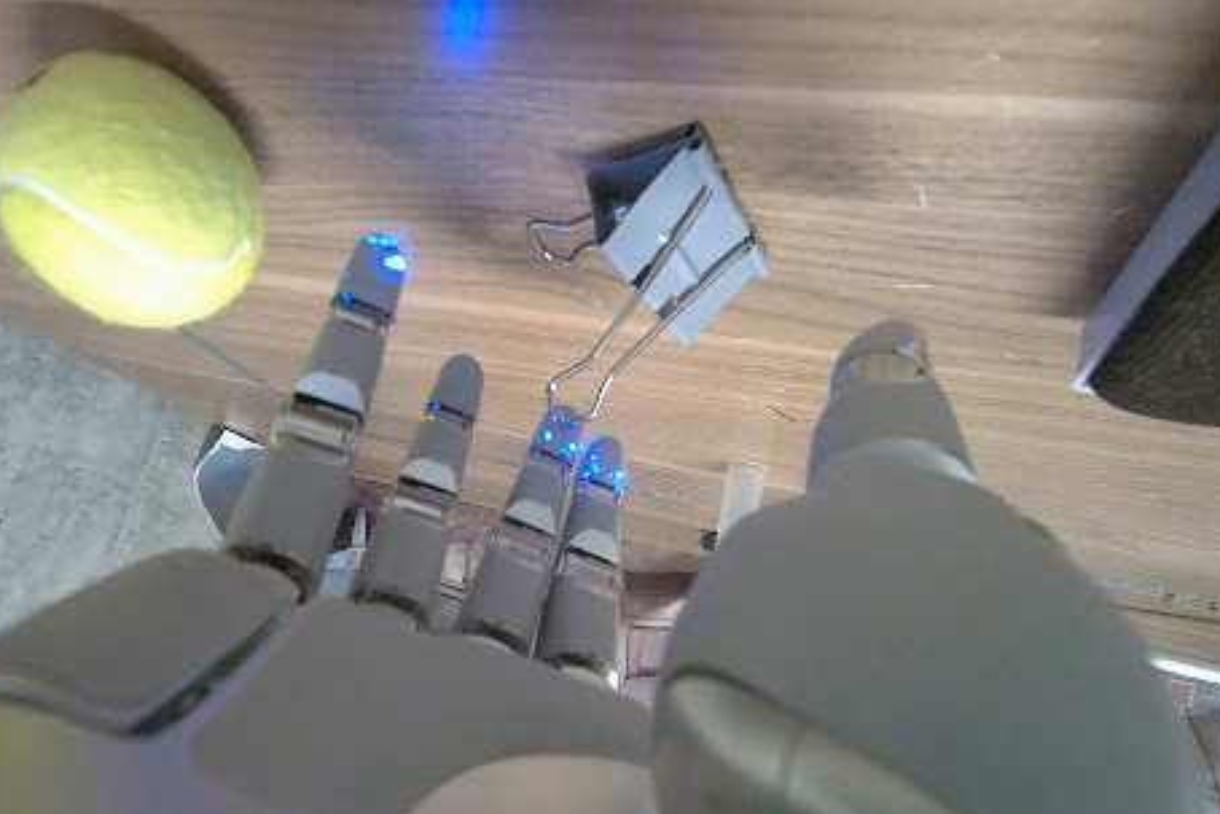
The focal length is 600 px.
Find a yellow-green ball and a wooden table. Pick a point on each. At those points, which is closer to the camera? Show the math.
Yellow-green ball: at (127, 189), depth ≈ 14.8 cm
Wooden table: at (957, 127), depth ≈ 12.6 cm
Comparison: 12.6 < 14.8
Closer to the camera: wooden table
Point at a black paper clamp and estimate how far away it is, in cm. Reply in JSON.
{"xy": [678, 218], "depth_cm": 15.8}
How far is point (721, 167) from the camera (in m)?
0.152
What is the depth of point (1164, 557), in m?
0.329
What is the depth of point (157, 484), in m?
0.676
